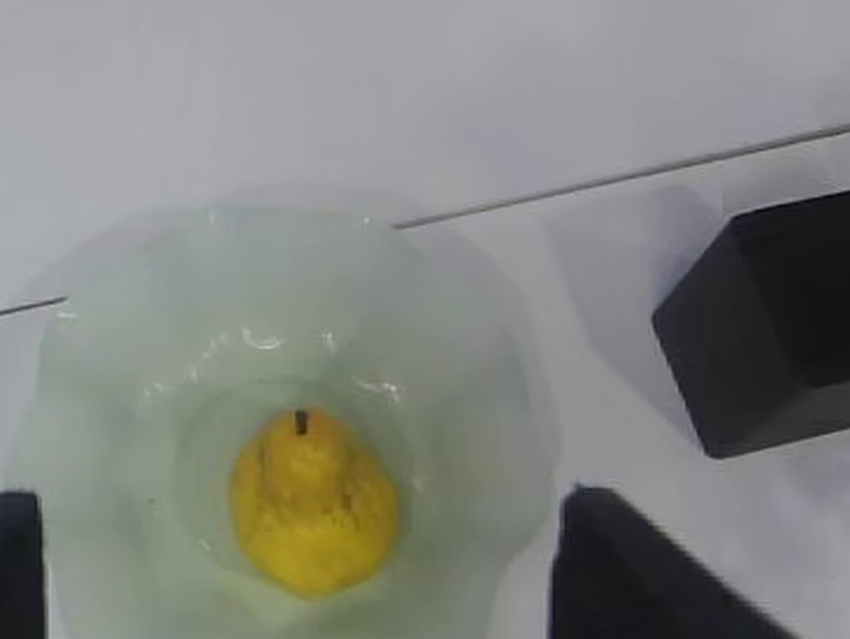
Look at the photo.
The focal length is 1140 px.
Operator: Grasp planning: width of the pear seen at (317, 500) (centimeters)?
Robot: 7.2 cm.
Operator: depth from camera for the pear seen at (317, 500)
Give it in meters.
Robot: 0.437 m.
